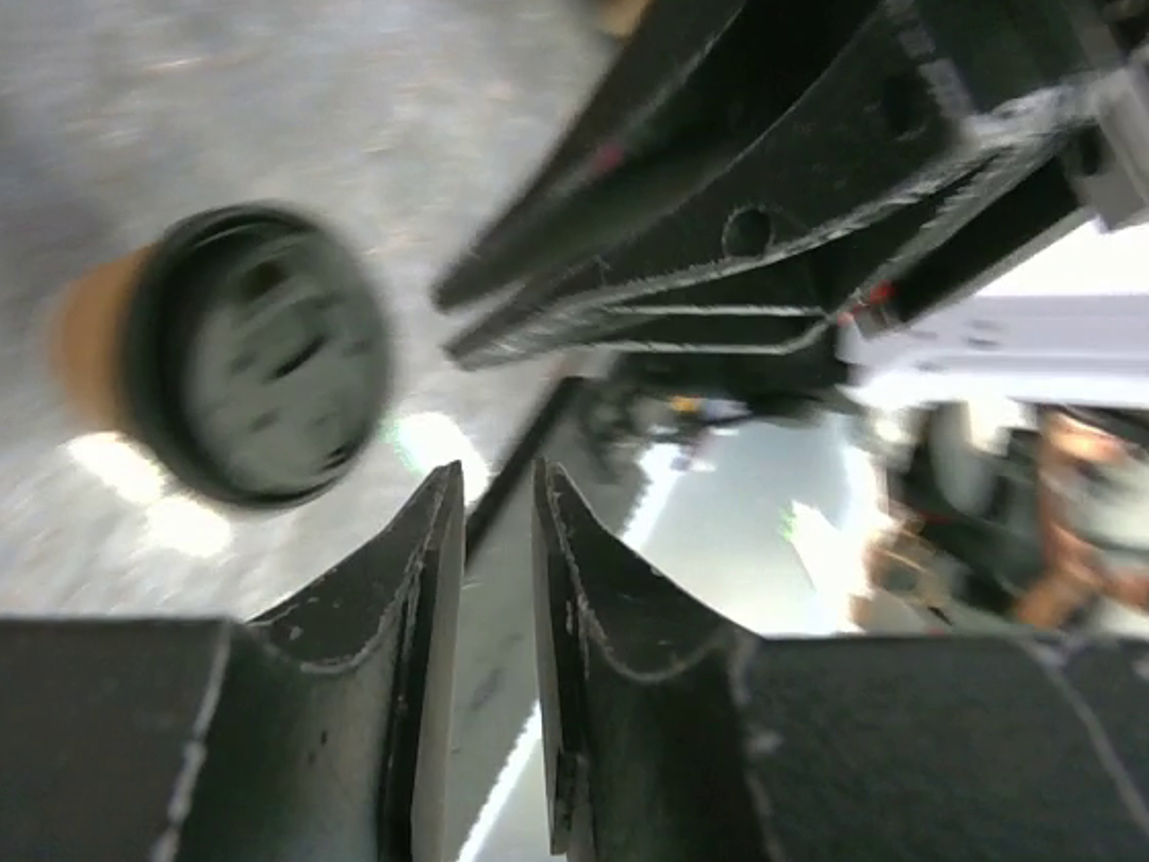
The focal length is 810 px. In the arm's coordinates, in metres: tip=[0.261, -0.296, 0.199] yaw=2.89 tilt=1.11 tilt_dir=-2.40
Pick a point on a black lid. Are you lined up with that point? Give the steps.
Black lid: at (257, 356)
Spot straight below the gripper: (239, 445)
Gap right in the picture ≈ 0.005 m
Gap up in the picture ≈ 0.023 m
Picture right, in the arm's axes = (cos(yaw), sin(yaw)) = (cos(2.89), sin(2.89)) = (-0.969, 0.249)
Picture up, in the arm's axes = (-sin(yaw), cos(yaw)) = (-0.249, -0.969)
Move = gap right · picture right + gap up · picture up = 0.005 · (-0.969, 0.249) + 0.023 · (-0.249, -0.969) = (-0.011, -0.021) m
Target = tip + move = (0.261, -0.296) + (-0.011, -0.021) = (0.250, -0.317) m
Distance to move = √((-0.011)² + (-0.021)²) = 0.024 m
Lined up (within 0.02 m)? 0.024 ≥ 0.02, so no
